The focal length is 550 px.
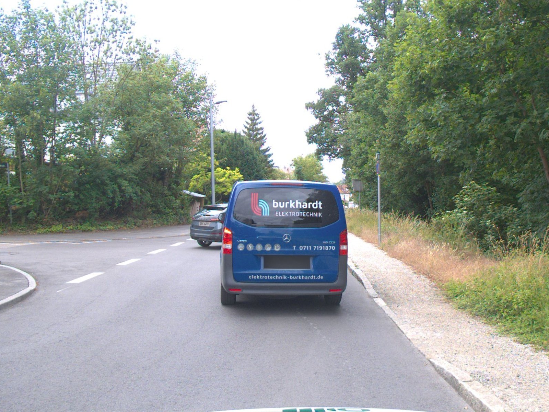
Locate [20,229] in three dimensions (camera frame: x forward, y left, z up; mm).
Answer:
(25123, 11270, -1014)

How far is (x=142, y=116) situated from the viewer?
3043 centimetres

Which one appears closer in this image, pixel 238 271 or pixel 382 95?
pixel 238 271

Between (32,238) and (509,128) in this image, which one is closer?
(509,128)

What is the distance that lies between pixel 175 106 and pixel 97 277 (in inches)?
790

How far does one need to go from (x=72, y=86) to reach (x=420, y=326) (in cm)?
2195

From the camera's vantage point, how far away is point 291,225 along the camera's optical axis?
24.9 ft

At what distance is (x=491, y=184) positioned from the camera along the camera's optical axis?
22.7 m

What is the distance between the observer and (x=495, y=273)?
27.3ft

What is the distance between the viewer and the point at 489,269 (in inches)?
342

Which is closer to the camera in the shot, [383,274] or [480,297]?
[480,297]

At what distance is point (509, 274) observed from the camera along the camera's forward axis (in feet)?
25.3

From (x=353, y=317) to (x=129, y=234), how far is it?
761 inches

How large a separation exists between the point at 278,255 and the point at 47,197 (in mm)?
21188

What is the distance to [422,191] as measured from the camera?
1070 inches

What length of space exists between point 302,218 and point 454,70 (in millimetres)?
7246

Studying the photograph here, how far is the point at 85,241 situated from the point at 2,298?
1449 centimetres

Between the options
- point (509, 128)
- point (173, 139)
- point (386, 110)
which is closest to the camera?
point (509, 128)

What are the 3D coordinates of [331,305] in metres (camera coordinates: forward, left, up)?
(8.39, -0.87, -1.43)

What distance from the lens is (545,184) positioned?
53.8 ft

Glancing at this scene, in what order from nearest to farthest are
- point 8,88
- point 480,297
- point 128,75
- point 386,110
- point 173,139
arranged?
point 480,297 → point 8,88 → point 386,110 → point 128,75 → point 173,139

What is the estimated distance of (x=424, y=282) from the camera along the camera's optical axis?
34.1ft

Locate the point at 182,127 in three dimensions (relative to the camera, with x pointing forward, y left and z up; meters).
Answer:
(30.71, 5.07, 4.13)
